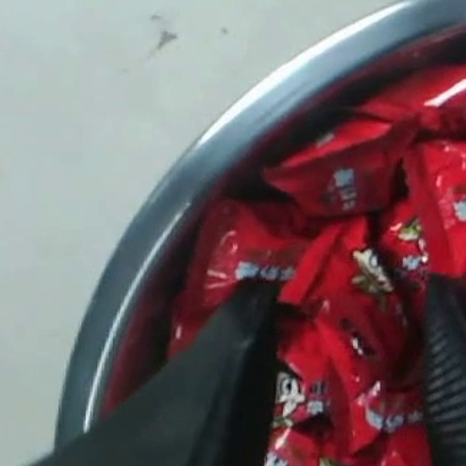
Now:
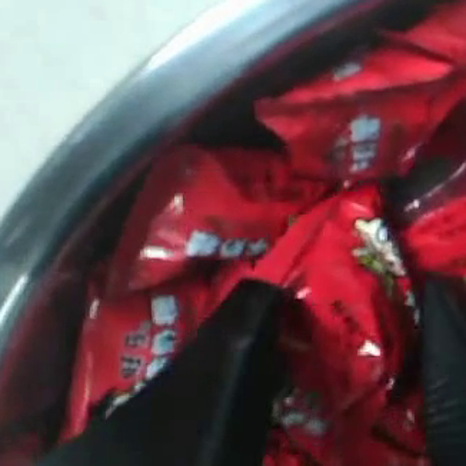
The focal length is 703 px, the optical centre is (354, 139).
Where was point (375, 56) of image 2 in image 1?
[344, 126]
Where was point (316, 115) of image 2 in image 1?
[306, 170]
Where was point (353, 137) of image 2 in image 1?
[338, 184]
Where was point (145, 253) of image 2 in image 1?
[207, 283]
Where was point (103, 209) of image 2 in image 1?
[175, 250]
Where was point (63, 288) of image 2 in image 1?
[153, 310]
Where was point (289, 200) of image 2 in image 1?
[303, 236]
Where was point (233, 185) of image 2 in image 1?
[262, 227]
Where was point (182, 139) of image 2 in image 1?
[221, 197]
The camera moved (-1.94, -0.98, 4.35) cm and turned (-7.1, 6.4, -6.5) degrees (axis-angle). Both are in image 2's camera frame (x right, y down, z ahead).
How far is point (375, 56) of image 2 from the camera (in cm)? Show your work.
Match in image 1: (344, 126)
Lens distortion: small
Corrected for the turn = (344, 126) rotated by (7.1, -6.4, 6.5) degrees = (271, 32)
Parallax in x = 271 - 375 = -104 px
Pixels from centre = 271 - 354 = -83 px
Depth = (focal length * move right - pixels from centre * move ahead) / parallax = (703 * (-1.94) - (-83) * 4.35) / (-104) = (-1363.82 - (-361.05)) / (-104) = -1002.77 / (-104) = 9.6 cm
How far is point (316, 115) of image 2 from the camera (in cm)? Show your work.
Match in image 1: (306, 170)
Lens distortion: small
Corrected for the turn = (306, 170) rotated by (7.1, -6.4, 6.5) degrees = (228, 72)
Parallax in x = 228 - 316 = -88 px
Pixels from centre = 228 - 354 = -126 px
Depth = (focal length * move right - pixels from centre * move ahead) / parallax = (703 * (-1.94) - (-126) * 4.35) / (-88) = (-1363.82 - (-548.1)) / (-88) = -815.72 / (-88) = 9.3 cm
